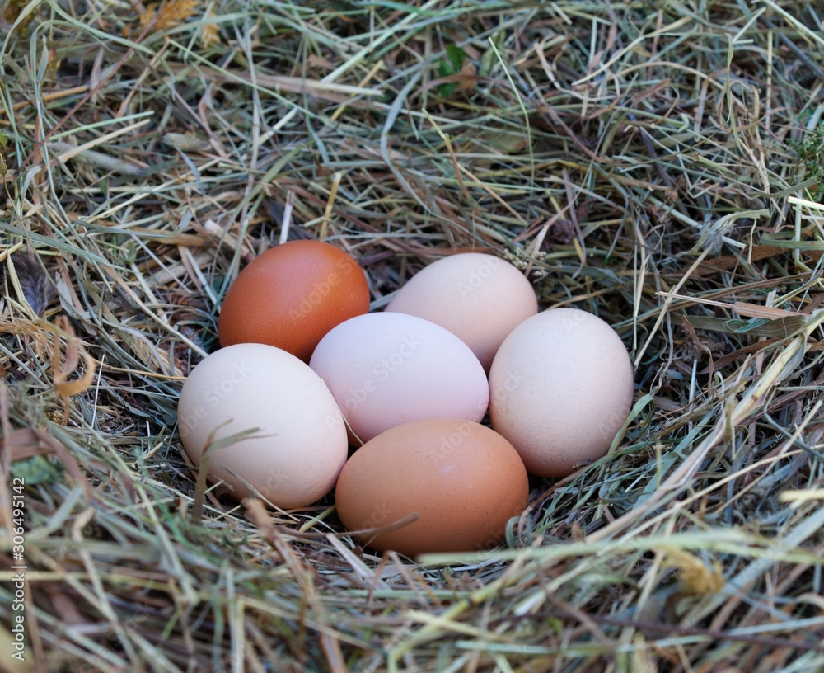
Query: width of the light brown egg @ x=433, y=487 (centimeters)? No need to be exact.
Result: 4
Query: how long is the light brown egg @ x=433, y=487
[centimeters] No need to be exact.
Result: 6
